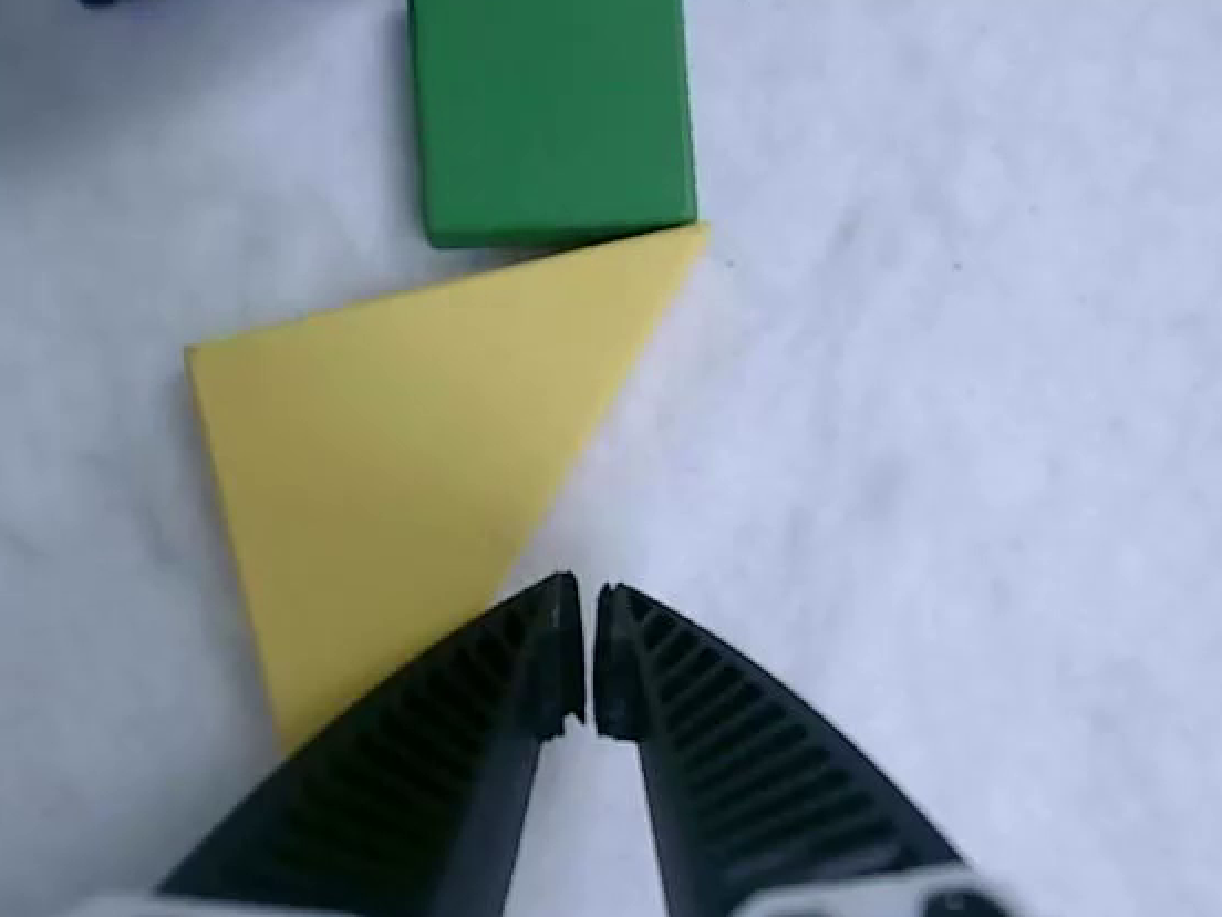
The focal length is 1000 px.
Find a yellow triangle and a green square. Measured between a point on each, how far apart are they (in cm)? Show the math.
Yellow triangle: pixel (408, 464), depth: about 13.2 cm
Green square: pixel (554, 98), depth: about 13.4 cm
Offset across the image: about 5.3 cm
Depth offset = 13.4 - 13.2 = 0.2 cm
Total distance = sqrt(offset across the image^2 + depth offset^2) = sqrt(5.3^2 + 0.2^2) = 5.3 cm
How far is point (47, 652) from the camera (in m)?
0.133
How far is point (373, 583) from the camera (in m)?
0.131
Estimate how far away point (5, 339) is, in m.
0.135
